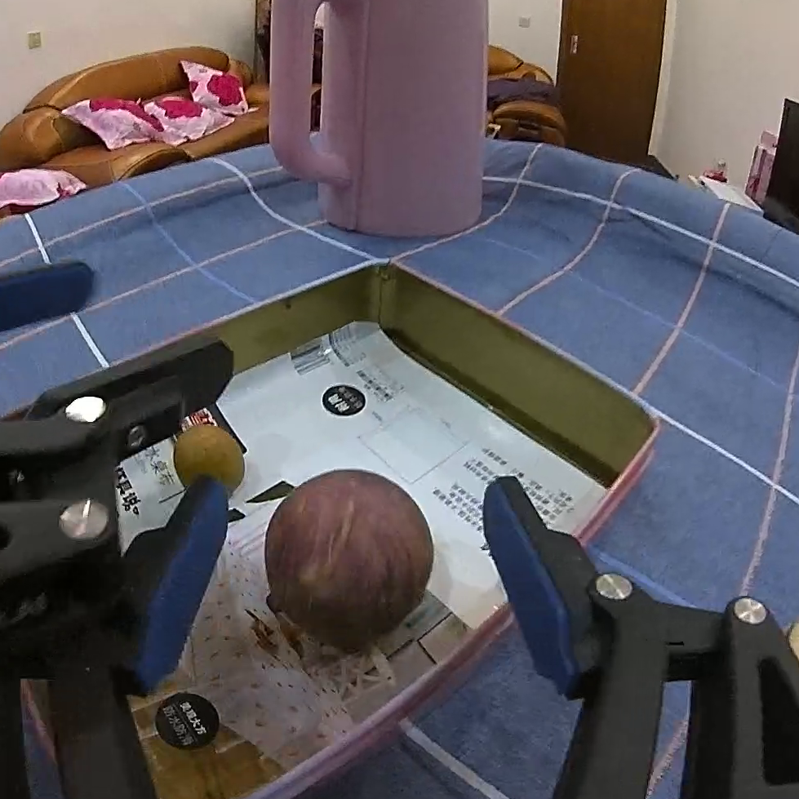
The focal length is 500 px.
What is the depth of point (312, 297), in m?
0.219
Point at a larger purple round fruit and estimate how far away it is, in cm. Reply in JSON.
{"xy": [348, 561], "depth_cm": 11.2}
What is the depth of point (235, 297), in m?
0.297
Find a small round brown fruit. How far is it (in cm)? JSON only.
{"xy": [209, 456], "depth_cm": 17.0}
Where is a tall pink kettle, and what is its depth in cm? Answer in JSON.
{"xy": [388, 95], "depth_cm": 31.2}
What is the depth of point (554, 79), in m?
3.438
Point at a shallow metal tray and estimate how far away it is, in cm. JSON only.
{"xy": [511, 365], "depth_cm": 20.0}
